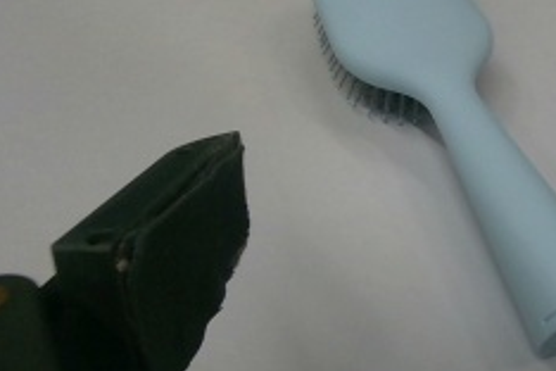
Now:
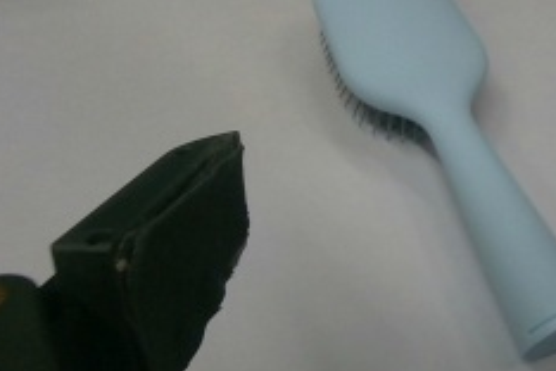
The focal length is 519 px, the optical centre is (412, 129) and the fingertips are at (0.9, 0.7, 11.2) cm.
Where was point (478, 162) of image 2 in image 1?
[485, 138]
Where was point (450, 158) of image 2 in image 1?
[455, 138]
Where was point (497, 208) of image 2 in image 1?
[507, 185]
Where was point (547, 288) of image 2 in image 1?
out of view
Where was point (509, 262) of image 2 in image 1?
[521, 243]
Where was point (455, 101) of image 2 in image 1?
[459, 78]
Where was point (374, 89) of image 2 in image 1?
[371, 65]
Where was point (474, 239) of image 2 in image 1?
[481, 221]
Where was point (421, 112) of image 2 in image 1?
[422, 90]
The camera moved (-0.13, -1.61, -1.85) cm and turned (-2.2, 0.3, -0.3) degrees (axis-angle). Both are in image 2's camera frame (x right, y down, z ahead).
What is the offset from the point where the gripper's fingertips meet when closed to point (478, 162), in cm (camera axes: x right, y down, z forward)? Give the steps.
Same point in image 1: (485, 138)
Lens distortion: small
With the camera's turn undone = (485, 138) rotated by (2.2, -0.3, 0.3) degrees = (482, 118)
Parallax in y = 118 - 162 = -44 px
Pixels from centre = 118 - 129 = -11 px
Depth = (focal length * move down - pixels from centre * move ahead) / parallax = (519 * (-1.61) - (-11) * (-1.85)) / (-44) = (-835.59 - 20.35) / (-44) = -855.94 / (-44) = 19.5 cm
Right of the camera = (x - centre x) * depth / focal length = (478 - 412) * 19.5 / 519 = 2.5 cm
Down from the camera = (y - centre y) * depth / focal length = (162 - 129) * 19.5 / 519 = 1.2 cm
From the fingertips = (right, down, depth) - fingertips = (2.5, 1.2, 19.5) - (0.9, 0.7, 11.2) = (1.6, 0.5, 8.3) cm
Between the fingers? no
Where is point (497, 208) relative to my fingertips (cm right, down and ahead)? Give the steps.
Same point in image 1: (507, 185)
Lens distortion: small
With the camera's turn undone = (507, 185) rotated by (2.2, -0.3, 0.3) degrees = (504, 165)
Parallax in y = 165 - 208 = -43 px
Pixels from centre = 165 - 129 = 36 px
Depth = (focal length * move down - pixels from centre * move ahead) / parallax = (519 * (-1.61) - 36 * (-1.85)) / (-43) = (-835.59 - (-66.6)) / (-43) = -768.99 / (-43) = 17.9 cm
Right of the camera = (x - centre x) * depth / focal length = (497 - 412) * 17.9 / 519 = 2.9 cm
Down from the camera = (y - centre y) * depth / focal length = (208 - 129) * 17.9 / 519 = 2.7 cm
From the fingertips = (right, down, depth) - fingertips = (2.9, 2.7, 17.9) - (0.9, 0.7, 11.2) = (2.0, 2.0, 6.7) cm
Between the fingers? no
